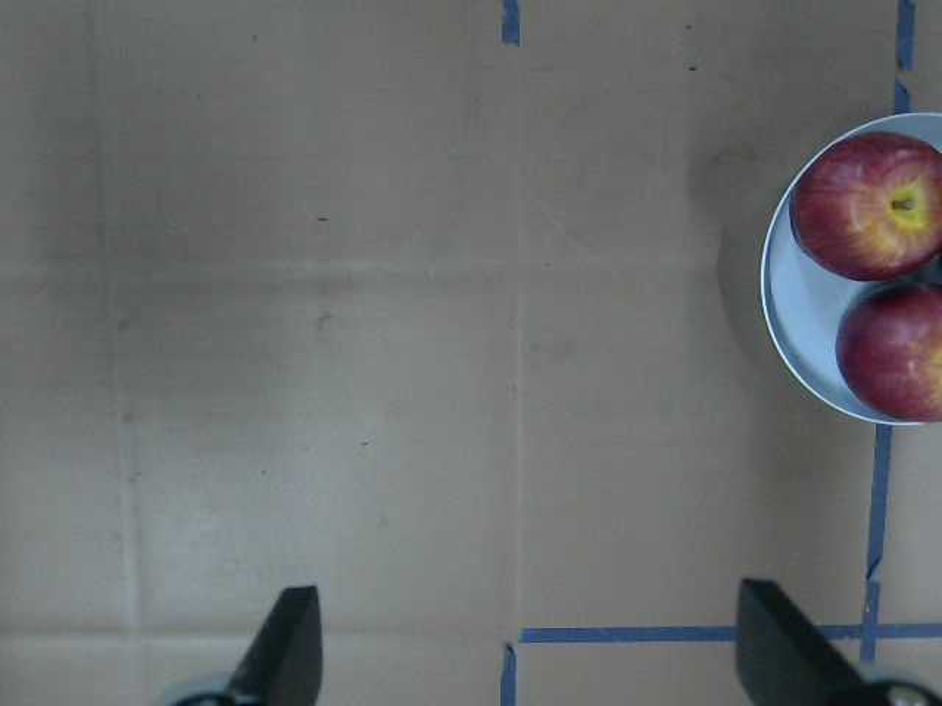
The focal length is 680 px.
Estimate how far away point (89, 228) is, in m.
0.415
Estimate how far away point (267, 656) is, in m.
0.117
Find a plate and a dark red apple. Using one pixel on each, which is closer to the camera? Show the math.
Plate: at (805, 300), depth ≈ 41.4 cm
Dark red apple: at (869, 199), depth ≈ 34.9 cm
Comparison: 34.9 < 41.4
Closer to the camera: dark red apple
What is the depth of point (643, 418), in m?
0.432
